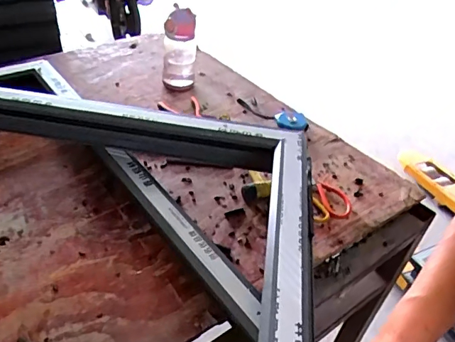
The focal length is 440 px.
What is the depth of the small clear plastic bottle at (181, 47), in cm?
105.6
